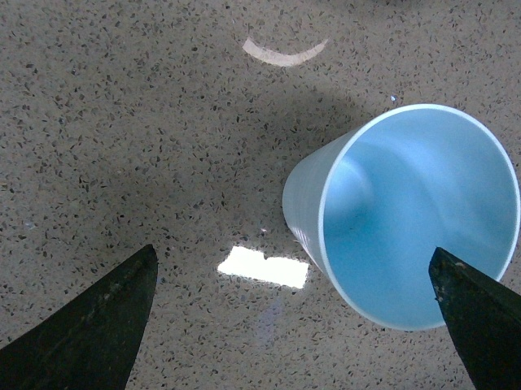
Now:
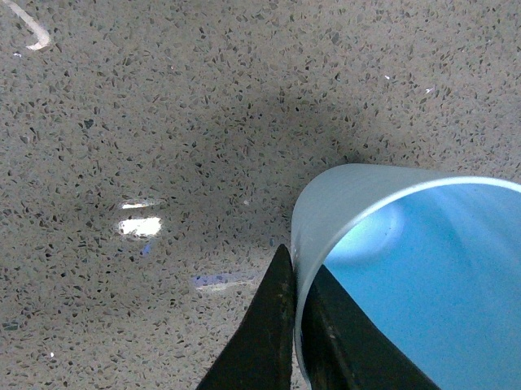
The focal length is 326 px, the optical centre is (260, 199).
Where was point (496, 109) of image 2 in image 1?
out of view
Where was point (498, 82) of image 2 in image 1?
out of view
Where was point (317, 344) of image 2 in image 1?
on the gripper
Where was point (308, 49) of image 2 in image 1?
out of view
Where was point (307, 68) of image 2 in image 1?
out of view
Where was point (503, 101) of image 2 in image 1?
out of view
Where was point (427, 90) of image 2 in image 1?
out of view
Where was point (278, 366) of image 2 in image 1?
on the gripper
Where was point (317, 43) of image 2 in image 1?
out of view
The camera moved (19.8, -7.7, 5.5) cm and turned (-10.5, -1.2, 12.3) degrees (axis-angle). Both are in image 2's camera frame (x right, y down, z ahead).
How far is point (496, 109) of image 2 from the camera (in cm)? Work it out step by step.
Same point in image 1: out of view, so can't triangulate
Depth by eye ≈ 17.4 cm
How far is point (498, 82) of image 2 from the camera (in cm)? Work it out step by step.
Same point in image 1: out of view, so can't triangulate
Depth by eye ≈ 17.2 cm
